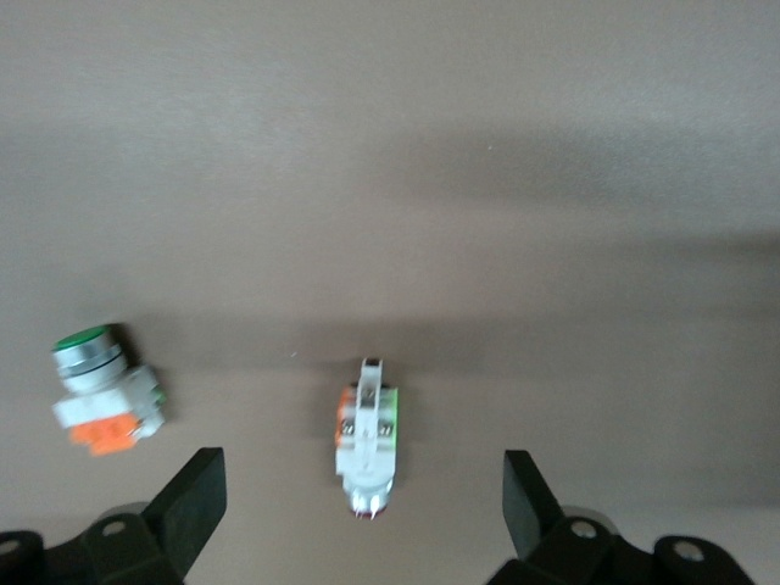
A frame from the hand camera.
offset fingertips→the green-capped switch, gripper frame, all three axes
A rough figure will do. 137 millimeters to the left, 7 millimeters up, 74 millimeters forward
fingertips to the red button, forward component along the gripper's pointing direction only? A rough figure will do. 70 millimeters
